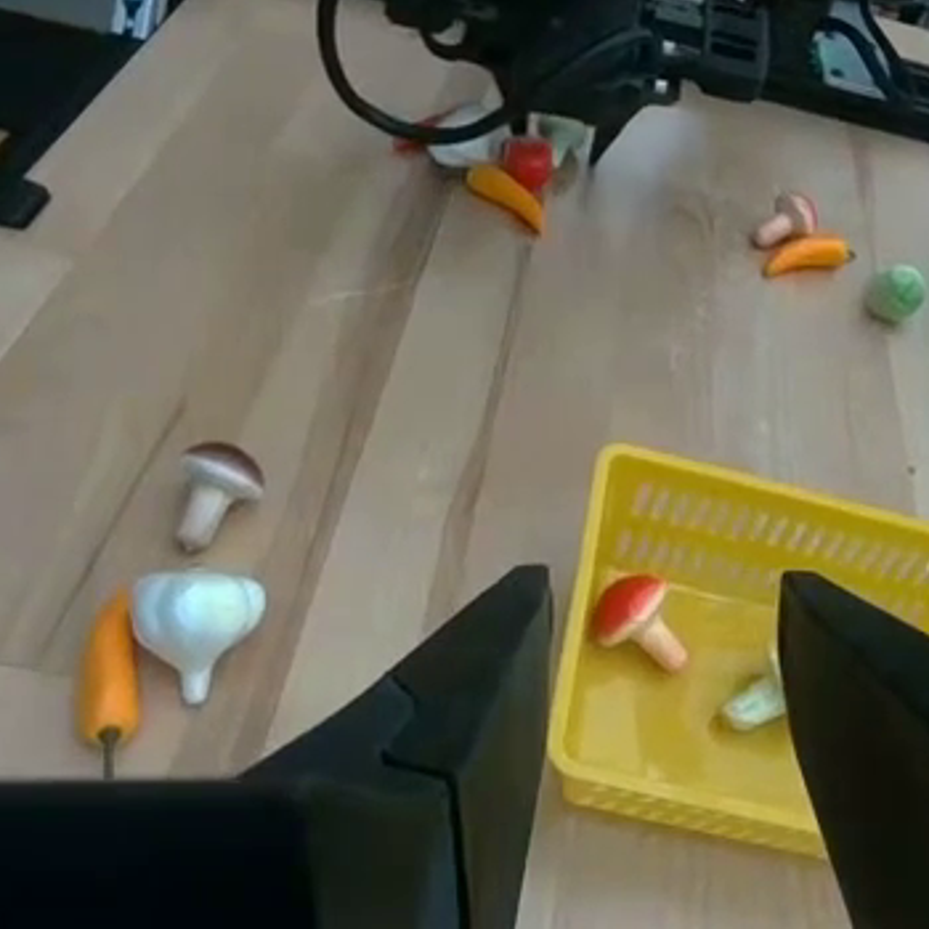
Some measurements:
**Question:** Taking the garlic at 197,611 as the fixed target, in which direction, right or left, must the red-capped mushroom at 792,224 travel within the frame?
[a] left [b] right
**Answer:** [a]

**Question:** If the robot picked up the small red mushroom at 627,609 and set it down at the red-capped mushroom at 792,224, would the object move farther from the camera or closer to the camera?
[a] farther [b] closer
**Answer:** [a]

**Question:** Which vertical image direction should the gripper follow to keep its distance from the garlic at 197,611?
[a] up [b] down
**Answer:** [a]

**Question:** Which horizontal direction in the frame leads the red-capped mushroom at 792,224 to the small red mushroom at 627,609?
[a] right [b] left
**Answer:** [b]

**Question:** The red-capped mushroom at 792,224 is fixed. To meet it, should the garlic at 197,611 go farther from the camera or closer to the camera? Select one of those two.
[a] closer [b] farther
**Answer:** [b]

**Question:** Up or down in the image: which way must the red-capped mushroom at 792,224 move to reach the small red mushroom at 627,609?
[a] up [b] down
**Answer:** [b]

